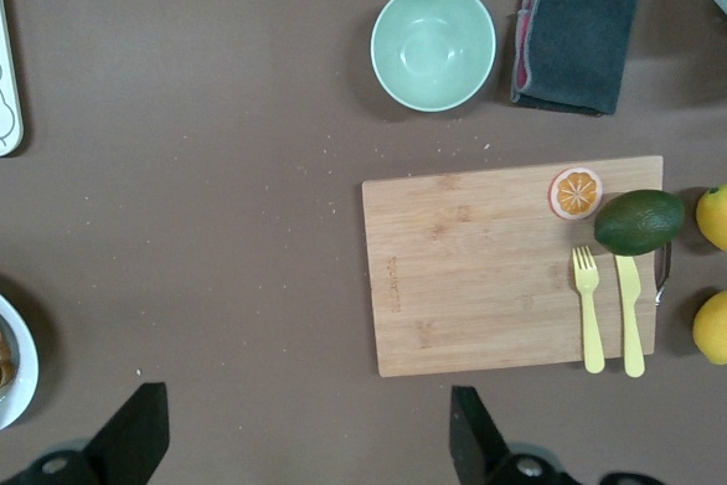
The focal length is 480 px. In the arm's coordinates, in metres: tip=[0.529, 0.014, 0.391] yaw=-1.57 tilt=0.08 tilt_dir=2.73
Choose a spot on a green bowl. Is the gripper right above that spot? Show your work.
Green bowl: pixel (432, 41)
Where the gripper would land: (343, 209)
Offset right in the picture ≈ 0.094 m
Offset up in the picture ≈ 0.178 m
Picture right, in the arm's axes = (cos(yaw), sin(yaw)) = (cos(-1.57), sin(-1.57)) = (0.001, -1.000)
Picture up, in the arm's axes = (-sin(yaw), cos(yaw)) = (1.000, 0.001)
Move = offset right × picture right + offset up × picture up = 0.094 × (0.001, -1.000) + 0.178 × (1.000, 0.001) = (0.178, -0.094) m
Goal = tip + move = (0.529, 0.014) + (0.178, -0.094) = (0.707, -0.080) m
Length of the move = √(0.178² + (-0.094)²) = 0.201 m
Lined up (within 0.02 m)? 0.201 ≥ 0.02, so no
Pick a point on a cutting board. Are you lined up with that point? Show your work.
Cutting board: pixel (470, 248)
Where the gripper would land: (343, 209)
Offset right in the picture ≈ 0.142 m
Offset up in the picture ≈ -0.044 m
Picture right, in the arm's axes = (cos(yaw), sin(yaw)) = (cos(-1.57), sin(-1.57)) = (0.001, -1.000)
Picture up, in the arm's axes = (-sin(yaw), cos(yaw)) = (1.000, 0.001)
Move = offset right × picture right + offset up × picture up = 0.142 × (0.001, -1.000) + (-0.044) × (1.000, 0.001) = (-0.044, -0.142) m
Goal = tip + move = (0.529, 0.014) + (-0.044, -0.142) = (0.485, -0.128) m
Length of the move = √((-0.044)² + (-0.142)²) = 0.149 m
Lined up (within 0.02 m)? 0.149 ≥ 0.02, so no
